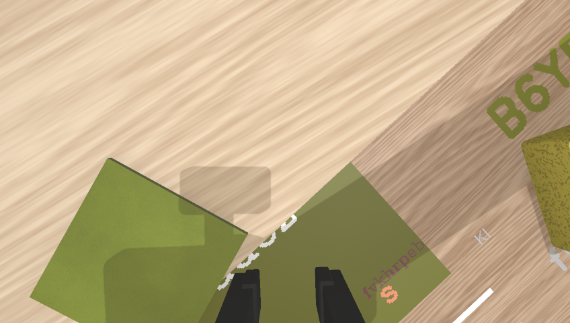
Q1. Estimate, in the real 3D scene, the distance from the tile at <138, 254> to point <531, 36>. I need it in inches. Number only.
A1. 10.0

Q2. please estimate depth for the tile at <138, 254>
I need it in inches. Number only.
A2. 7.1

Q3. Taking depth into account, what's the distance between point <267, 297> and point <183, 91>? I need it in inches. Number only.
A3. 4.9

